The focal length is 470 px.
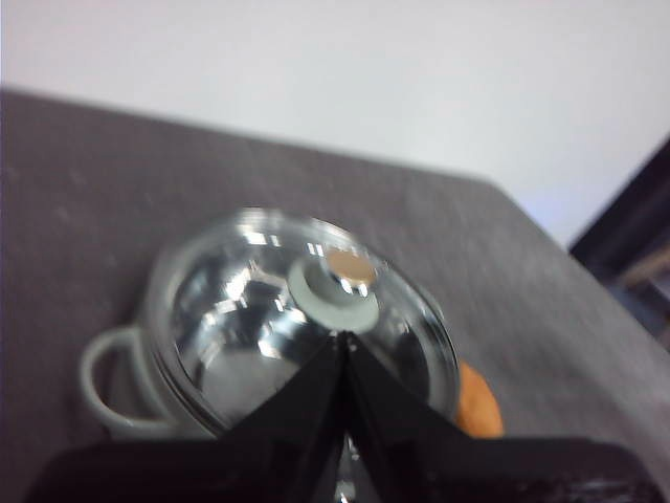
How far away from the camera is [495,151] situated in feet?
3.73

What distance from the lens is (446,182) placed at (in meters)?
1.02

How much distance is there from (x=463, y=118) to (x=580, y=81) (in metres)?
0.30

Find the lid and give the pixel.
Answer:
[298,314]

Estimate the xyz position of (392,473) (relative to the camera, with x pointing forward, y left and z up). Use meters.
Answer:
(0.068, -0.007, -0.032)

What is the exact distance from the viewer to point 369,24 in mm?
781

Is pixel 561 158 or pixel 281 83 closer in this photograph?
pixel 281 83

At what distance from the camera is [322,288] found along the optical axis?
0.31 m

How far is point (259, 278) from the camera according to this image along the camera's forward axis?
1.370 ft

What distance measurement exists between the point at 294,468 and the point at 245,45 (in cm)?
75.5

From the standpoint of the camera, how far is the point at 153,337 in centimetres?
27.5

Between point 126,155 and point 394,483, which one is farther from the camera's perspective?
point 126,155

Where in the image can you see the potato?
(477,403)

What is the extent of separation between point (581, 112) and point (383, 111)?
55.4cm

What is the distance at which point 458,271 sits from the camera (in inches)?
30.00

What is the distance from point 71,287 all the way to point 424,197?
2.110 feet

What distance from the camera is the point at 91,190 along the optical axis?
1.779ft

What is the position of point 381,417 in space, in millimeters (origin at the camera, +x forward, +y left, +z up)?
(85, -7, -29)

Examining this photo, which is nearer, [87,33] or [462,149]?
[87,33]
